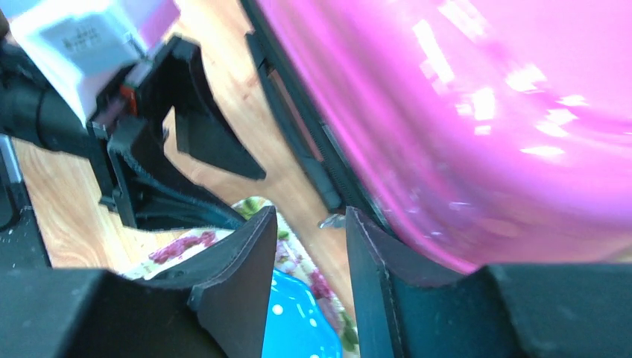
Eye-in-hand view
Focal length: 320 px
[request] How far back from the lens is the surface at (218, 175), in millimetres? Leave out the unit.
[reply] 347
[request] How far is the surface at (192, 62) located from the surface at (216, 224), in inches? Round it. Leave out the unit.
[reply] 4
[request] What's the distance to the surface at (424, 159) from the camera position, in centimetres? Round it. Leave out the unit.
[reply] 13
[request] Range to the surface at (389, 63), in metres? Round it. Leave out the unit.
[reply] 0.13
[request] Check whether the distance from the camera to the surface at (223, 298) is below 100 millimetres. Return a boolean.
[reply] true
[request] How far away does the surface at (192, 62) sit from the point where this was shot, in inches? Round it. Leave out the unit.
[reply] 8
